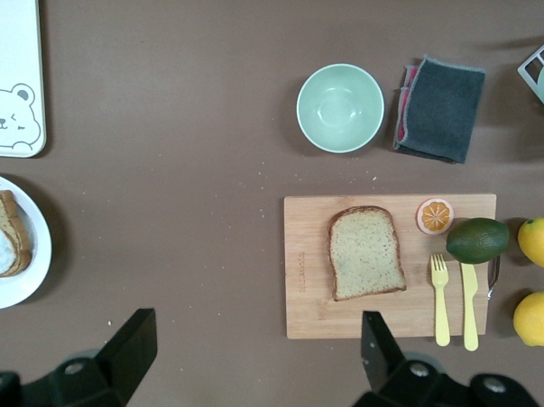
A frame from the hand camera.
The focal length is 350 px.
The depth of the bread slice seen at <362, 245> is 525 mm.
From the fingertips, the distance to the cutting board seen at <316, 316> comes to 435 mm.
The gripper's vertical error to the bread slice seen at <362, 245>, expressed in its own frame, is 62 mm down.
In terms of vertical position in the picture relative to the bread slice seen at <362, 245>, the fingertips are further down.
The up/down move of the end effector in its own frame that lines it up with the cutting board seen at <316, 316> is 190 mm down.
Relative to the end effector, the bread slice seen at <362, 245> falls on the right.
